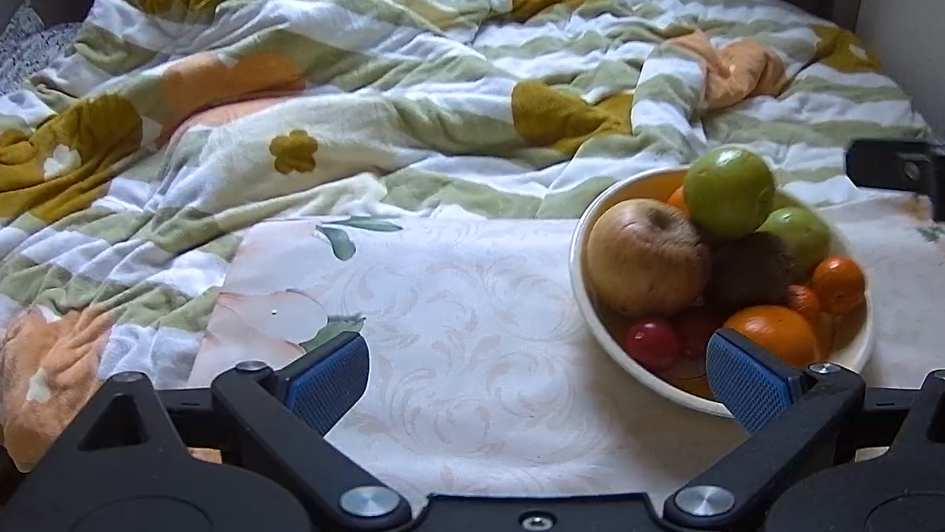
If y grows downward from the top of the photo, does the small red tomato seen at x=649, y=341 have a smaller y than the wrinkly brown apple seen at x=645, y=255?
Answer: No.
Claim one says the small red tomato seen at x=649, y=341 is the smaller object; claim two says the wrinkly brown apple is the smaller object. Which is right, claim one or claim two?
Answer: Claim one.
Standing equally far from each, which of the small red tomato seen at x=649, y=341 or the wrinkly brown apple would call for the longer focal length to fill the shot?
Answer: The small red tomato.
